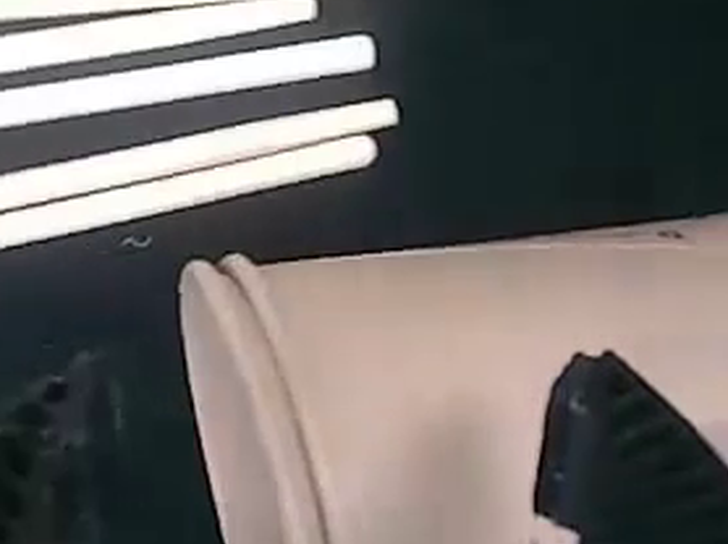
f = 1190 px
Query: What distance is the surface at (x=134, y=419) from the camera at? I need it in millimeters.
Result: Roughly 213mm
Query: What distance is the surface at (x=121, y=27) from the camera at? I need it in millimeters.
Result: Roughly 180mm
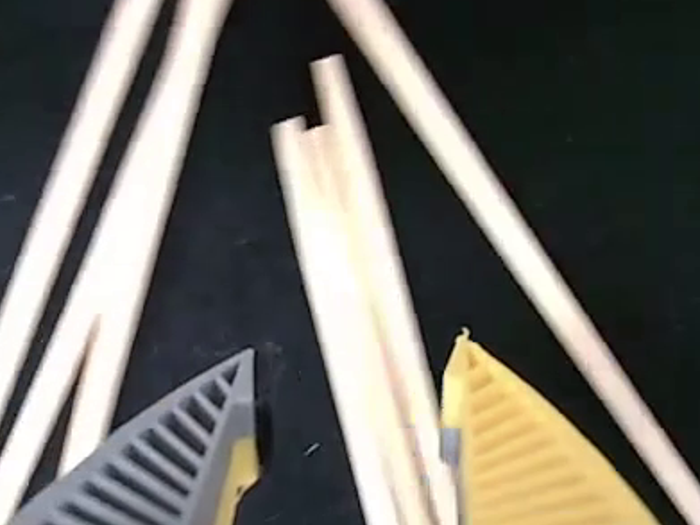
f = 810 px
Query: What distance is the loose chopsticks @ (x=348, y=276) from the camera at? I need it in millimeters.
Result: Roughly 154mm
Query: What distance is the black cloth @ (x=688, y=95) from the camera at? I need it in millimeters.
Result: Roughly 154mm
